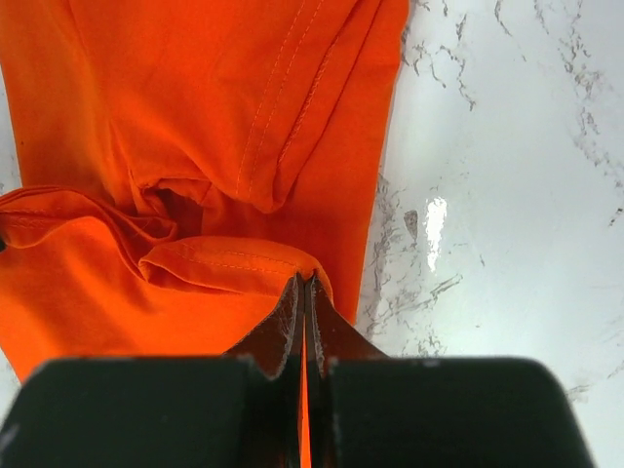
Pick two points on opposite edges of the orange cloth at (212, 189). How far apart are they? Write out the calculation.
Actual span ≈ 18.2 cm
Edge pixels: (20, 189), (372, 189)
Apparent span = 372 - 20 = 352 px
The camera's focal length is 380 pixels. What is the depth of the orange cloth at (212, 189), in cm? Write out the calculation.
Distance = focal length × actual span / apparent span = 380 × 18.2 / 352 = 19.6 cm
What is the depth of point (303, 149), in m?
0.19
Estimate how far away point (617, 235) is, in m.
0.18
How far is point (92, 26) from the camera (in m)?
0.19
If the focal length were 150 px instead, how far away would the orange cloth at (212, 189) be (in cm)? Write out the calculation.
Distance = focal length × actual span / apparent span = 150 × 18.2 / 352 = 7.8 cm
